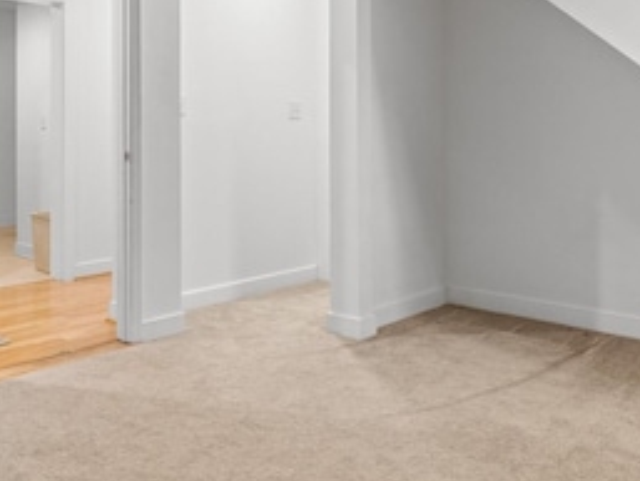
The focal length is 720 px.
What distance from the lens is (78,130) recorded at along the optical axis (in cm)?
519

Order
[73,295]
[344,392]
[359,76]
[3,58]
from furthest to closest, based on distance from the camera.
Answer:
[3,58]
[73,295]
[359,76]
[344,392]

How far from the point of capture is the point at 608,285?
415 cm

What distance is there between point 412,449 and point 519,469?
1.11ft

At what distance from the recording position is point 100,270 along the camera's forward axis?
18.3 ft

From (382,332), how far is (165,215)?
1327mm

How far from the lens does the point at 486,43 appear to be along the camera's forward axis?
14.4ft

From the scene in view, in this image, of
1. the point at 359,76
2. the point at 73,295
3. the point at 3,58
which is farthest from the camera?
the point at 3,58

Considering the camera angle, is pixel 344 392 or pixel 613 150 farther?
pixel 613 150

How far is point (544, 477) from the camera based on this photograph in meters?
2.44

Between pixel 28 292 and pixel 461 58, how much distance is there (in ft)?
10.8

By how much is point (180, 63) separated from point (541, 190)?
2.21m

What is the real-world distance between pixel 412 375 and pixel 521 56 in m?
2.04

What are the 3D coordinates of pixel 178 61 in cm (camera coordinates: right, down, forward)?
(-78, -98, 377)

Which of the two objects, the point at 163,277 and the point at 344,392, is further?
the point at 163,277

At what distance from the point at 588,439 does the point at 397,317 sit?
1.66 m

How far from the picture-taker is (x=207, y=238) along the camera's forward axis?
4.59 m

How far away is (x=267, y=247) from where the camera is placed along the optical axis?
16.4 ft

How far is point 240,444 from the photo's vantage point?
2576 mm

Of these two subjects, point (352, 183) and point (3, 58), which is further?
point (3, 58)

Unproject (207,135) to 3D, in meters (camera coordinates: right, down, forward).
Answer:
(-0.73, -0.68, 4.55)

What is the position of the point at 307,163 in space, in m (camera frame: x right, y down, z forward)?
(-0.11, -0.58, 5.25)

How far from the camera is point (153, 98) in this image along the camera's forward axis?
367 cm
